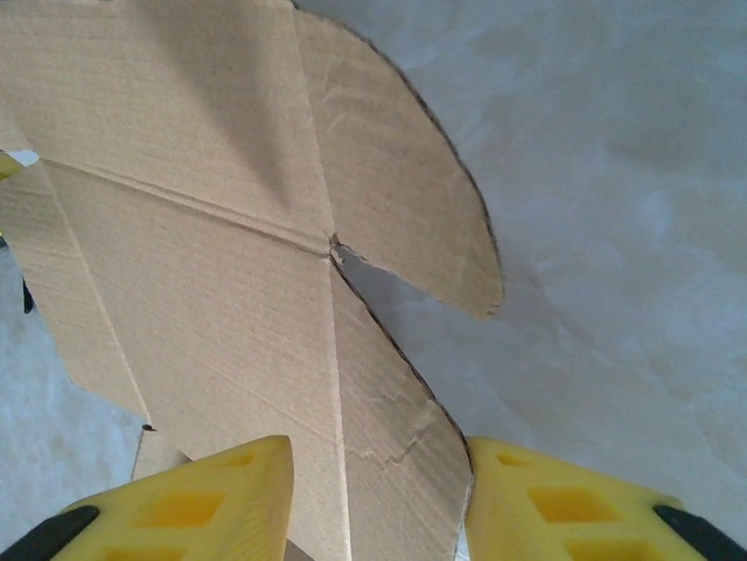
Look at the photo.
Figure out the distance from the fingertips to the cardboard at [227, 274].
A) 10.6 cm
B) 6.8 cm
=> B
